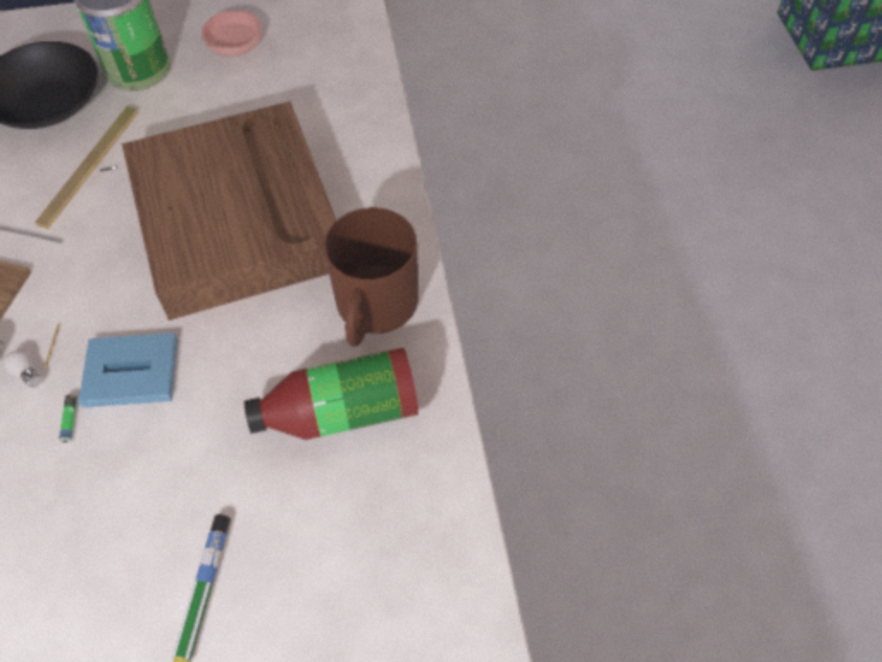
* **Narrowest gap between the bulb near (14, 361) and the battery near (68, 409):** 2.9 cm
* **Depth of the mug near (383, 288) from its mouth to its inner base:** 8.4 cm
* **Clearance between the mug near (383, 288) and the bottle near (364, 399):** 1.4 cm
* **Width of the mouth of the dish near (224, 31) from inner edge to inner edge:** 6.4 cm
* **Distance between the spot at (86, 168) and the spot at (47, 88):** 14.6 cm
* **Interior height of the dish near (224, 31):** 1.3 cm
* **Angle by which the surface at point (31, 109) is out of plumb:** 90 degrees
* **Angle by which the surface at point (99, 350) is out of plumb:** 90 degrees
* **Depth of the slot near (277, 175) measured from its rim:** 1.3 cm
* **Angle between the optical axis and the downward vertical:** 33 degrees
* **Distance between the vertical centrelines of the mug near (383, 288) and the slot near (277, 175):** 15.6 cm
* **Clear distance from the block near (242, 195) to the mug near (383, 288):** 0.6 cm
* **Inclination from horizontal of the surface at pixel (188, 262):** 0 degrees
